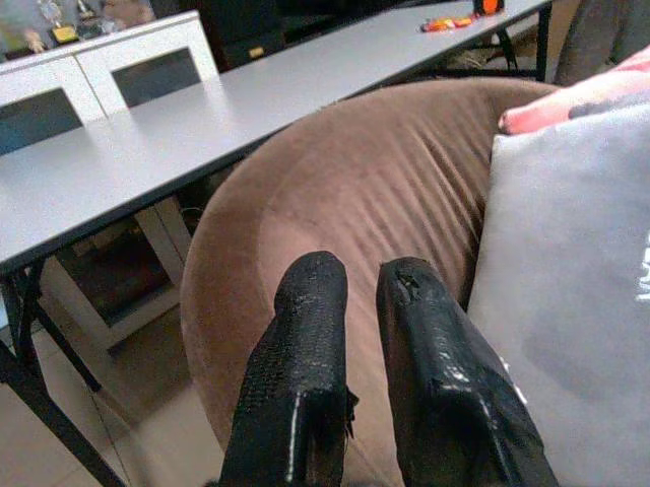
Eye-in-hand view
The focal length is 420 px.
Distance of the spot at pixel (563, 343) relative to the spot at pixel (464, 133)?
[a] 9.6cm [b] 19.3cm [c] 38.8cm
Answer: c
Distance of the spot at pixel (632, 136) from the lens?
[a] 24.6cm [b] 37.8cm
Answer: b
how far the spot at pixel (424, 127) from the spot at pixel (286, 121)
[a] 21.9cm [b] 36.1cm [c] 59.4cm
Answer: a
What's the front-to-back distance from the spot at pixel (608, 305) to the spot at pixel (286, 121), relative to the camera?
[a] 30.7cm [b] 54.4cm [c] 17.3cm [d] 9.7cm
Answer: a
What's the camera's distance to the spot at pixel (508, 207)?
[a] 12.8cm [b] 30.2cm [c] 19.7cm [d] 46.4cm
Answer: d
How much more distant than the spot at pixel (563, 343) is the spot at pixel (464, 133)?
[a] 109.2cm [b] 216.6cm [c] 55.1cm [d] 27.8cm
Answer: d
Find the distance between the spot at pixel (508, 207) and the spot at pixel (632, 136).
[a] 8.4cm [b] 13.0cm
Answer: b
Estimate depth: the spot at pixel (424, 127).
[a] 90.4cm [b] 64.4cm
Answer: b
